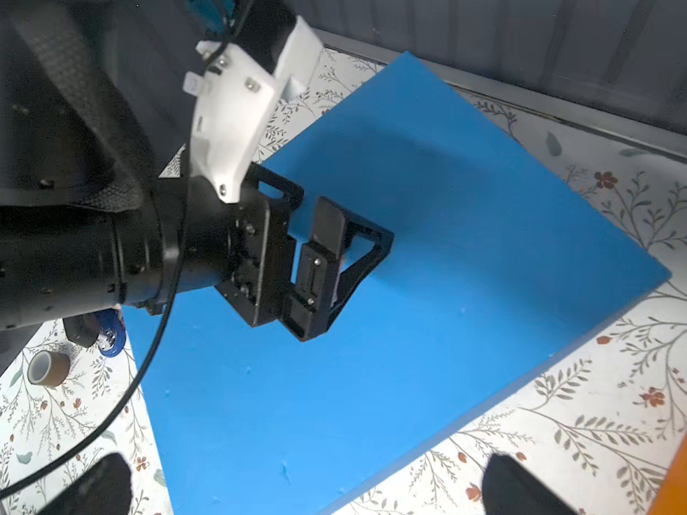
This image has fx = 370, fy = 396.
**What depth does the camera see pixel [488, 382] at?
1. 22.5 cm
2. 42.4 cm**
1

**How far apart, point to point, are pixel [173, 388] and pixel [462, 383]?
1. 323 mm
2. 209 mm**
2

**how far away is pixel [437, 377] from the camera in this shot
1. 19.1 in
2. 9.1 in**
2

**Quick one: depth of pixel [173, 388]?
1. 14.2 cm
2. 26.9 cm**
2

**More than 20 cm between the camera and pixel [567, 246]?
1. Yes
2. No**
1

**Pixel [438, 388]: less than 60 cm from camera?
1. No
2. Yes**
2

